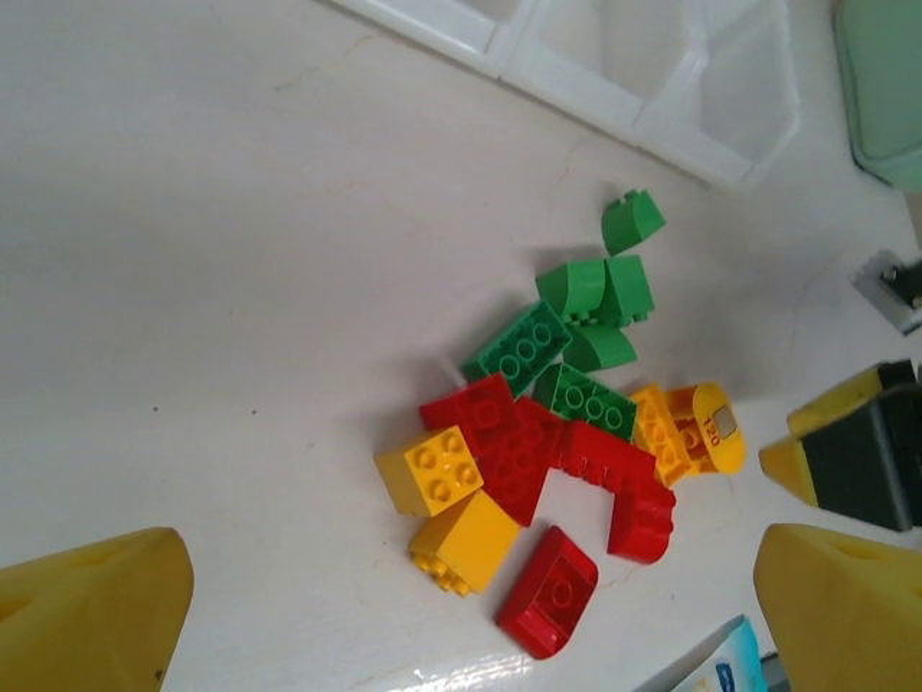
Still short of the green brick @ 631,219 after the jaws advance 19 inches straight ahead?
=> Nope.
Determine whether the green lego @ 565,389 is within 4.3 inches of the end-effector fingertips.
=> Nope.
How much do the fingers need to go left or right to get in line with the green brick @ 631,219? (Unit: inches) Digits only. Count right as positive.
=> 4.3
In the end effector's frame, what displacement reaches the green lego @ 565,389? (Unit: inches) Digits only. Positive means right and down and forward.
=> [2.2, 3.7, 8.5]
